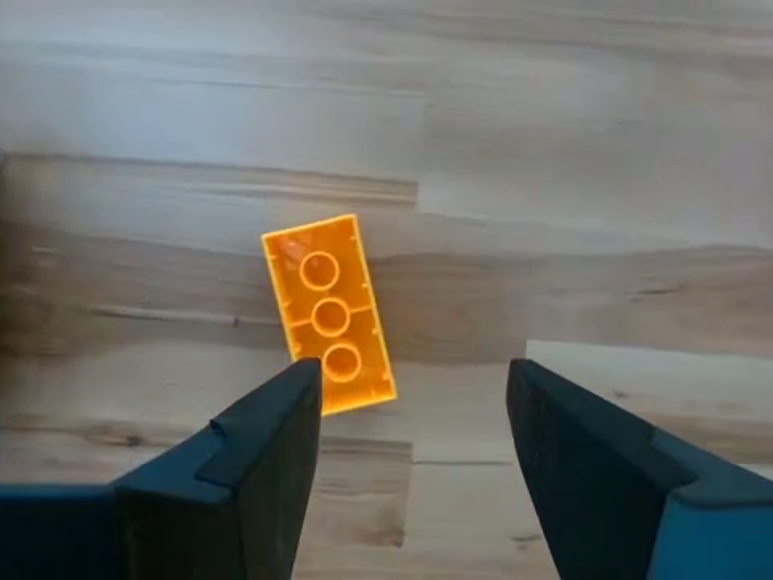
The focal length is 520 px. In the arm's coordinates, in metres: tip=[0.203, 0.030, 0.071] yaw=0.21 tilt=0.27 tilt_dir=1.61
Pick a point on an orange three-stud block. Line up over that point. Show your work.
Orange three-stud block: pixel (329, 314)
Where the gripper would land: (392, 325)
Offset right in the picture ≈ -0.023 m
Offset up in the picture ≈ 0.008 m
Picture right, in the arm's axes = (cos(yaw), sin(yaw)) = (cos(0.21), sin(0.21)) = (0.978, 0.208)
Picture up, in the arm's axes = (-sin(yaw), cos(yaw)) = (-0.208, 0.978)
Move = offset right × picture right + offset up × picture up = -0.023 × (0.978, 0.208) + 0.008 × (-0.208, 0.978) = (-0.024, 0.003) m
Target = tip + move = (0.203, 0.030) + (-0.024, 0.003) = (0.179, 0.033) m
Distance to move = √((-0.024)² + 0.003²) = 0.024 m
Already lined up (within 0.02 m)? 0.024 ≥ 0.02, so no
